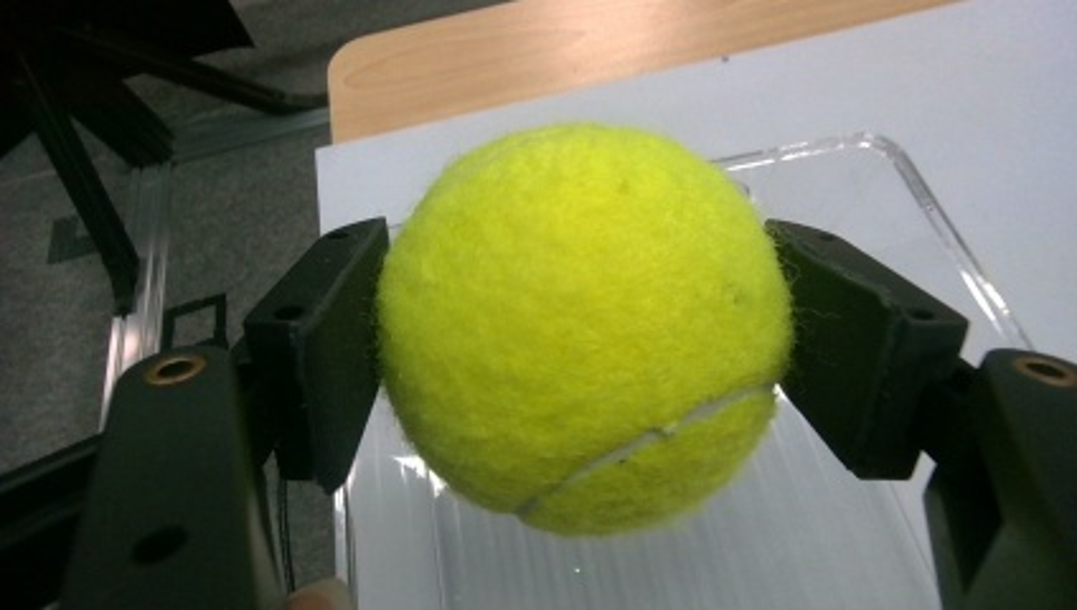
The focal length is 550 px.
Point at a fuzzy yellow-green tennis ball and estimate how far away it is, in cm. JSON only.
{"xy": [585, 324], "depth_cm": 7.6}
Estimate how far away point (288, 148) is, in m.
1.174
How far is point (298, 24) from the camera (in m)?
1.359
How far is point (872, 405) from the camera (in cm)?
8.0
